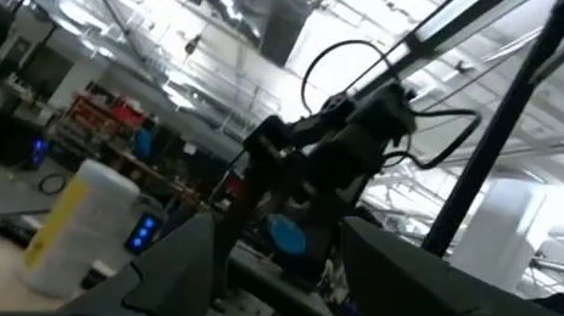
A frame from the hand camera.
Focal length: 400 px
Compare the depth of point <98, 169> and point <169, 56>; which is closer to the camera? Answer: point <98, 169>
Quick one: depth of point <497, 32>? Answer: roughly 3.22 m
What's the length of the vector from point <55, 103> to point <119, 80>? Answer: roughly 0.78 m
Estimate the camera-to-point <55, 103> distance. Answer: roughly 4.15 m
